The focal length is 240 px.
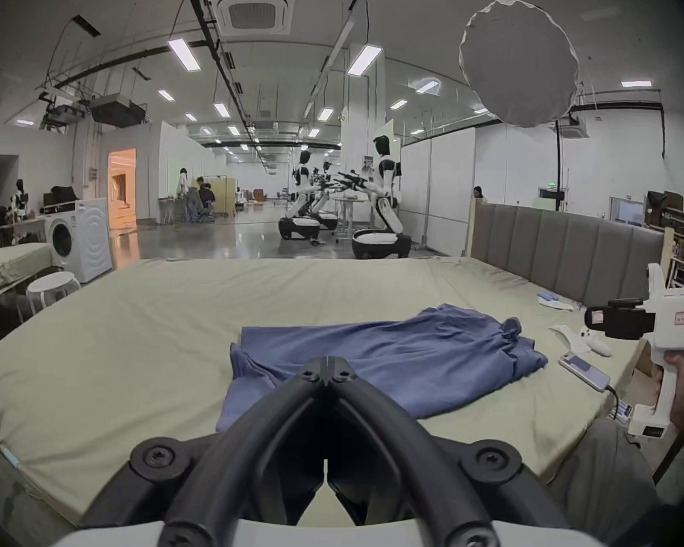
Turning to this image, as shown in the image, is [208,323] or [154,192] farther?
[154,192]

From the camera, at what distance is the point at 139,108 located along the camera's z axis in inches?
159.43

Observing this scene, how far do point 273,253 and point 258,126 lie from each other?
252.24 inches

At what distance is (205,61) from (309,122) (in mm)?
4027

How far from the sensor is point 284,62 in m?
5.197

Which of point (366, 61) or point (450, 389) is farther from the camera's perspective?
point (366, 61)

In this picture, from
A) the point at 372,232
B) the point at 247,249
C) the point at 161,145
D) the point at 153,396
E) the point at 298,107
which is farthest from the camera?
the point at 298,107

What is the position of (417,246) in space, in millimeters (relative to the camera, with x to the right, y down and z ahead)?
(1265, -442, 3917)

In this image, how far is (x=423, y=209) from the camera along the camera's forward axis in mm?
3786

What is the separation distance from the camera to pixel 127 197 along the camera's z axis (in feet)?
16.770

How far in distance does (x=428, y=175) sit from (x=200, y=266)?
3.623 metres

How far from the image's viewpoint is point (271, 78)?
587.2 cm

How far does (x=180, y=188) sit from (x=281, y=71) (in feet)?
15.479

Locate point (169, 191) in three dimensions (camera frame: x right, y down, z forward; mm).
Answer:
(-5115, -2363, 5710)

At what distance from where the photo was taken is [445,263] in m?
1.248

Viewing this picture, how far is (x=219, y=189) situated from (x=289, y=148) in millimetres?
2639

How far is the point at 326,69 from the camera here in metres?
4.927

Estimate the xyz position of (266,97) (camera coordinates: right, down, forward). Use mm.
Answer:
(-2532, -5993, 6555)

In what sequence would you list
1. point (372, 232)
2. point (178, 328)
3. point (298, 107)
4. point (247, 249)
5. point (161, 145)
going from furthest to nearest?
point (298, 107) → point (161, 145) → point (247, 249) → point (372, 232) → point (178, 328)

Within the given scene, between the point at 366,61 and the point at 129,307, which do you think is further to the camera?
the point at 366,61

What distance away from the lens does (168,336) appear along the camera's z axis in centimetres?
45.5

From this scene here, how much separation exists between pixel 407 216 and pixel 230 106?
6.720 metres

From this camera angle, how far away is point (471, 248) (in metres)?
1.395
